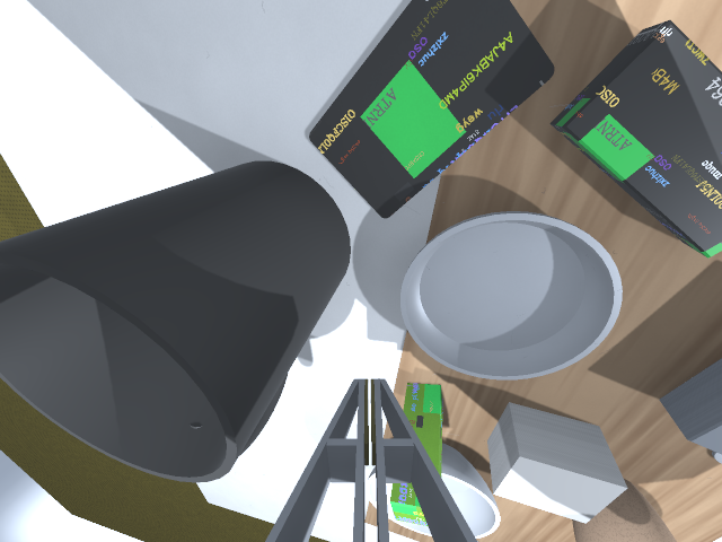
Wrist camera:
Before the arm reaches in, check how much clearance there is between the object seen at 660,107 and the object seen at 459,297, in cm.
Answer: approx. 2 cm
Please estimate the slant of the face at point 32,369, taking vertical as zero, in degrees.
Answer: approx. 0 deg
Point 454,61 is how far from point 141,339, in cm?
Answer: approx. 17 cm
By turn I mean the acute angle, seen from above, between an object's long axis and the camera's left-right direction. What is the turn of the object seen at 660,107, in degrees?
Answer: approx. 35 deg
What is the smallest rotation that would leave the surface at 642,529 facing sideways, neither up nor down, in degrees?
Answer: approx. 5 deg
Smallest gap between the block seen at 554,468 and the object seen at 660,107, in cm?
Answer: approx. 12 cm
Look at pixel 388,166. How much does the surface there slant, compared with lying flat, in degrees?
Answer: approx. 0 deg
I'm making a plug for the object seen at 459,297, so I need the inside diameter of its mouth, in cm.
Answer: approx. 9 cm
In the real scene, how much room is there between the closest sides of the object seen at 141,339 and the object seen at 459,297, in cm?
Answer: approx. 3 cm
